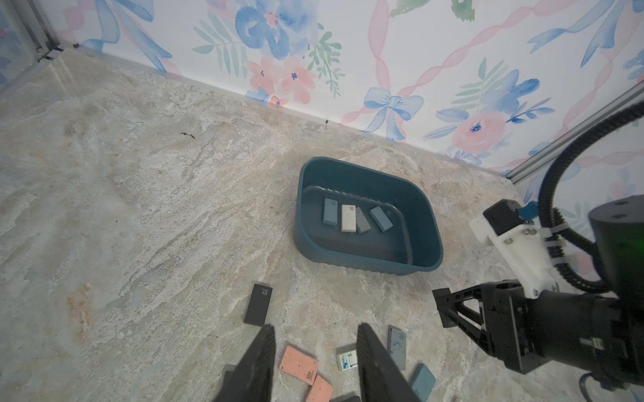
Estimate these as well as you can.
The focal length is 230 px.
The black eraser at <260, 296> lies roughly 21.7 cm from the fingertips.
The distance from the fingertips to the grey eraser at <376, 212> is 35.2 cm.
The blue eraser at <423, 380> lies roughly 30.8 cm from the fingertips.
The white eraser at <347, 208> lies roughly 31.1 cm from the fingertips.
